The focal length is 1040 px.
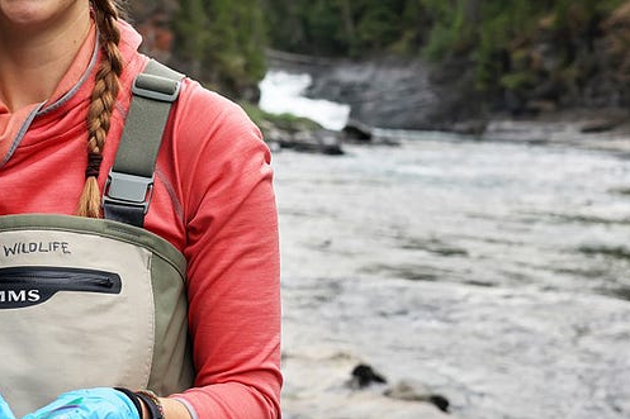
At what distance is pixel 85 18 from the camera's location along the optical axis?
1.88 metres

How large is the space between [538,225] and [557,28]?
4468 centimetres

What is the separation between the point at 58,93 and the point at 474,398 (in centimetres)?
690

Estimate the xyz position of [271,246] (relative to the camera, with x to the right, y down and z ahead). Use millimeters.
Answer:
(-73, 62, 1751)

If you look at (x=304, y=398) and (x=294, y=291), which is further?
(x=294, y=291)

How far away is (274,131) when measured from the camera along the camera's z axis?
1601 inches

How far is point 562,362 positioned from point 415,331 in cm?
166

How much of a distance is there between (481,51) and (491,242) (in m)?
52.4

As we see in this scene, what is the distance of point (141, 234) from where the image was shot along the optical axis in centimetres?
167

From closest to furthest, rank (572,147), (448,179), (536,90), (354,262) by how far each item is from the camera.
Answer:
(354,262), (448,179), (572,147), (536,90)

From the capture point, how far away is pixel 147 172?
5.55ft

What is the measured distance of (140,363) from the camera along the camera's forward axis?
64.6 inches

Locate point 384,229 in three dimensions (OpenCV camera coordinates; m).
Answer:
(1.22, 0.35, 18.30)

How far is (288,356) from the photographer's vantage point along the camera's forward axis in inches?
347

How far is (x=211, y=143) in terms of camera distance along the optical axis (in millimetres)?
1718

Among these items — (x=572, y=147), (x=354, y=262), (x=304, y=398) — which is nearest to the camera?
(x=304, y=398)

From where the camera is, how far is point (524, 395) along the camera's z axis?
8.38 meters

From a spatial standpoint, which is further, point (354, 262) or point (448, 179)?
point (448, 179)

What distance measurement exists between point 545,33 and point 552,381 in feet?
182

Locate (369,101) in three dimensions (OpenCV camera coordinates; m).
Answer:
(3.79, -7.52, 72.41)

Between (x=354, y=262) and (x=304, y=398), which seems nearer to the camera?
(x=304, y=398)

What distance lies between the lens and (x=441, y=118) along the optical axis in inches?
2683

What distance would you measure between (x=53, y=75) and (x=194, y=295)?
18.7 inches
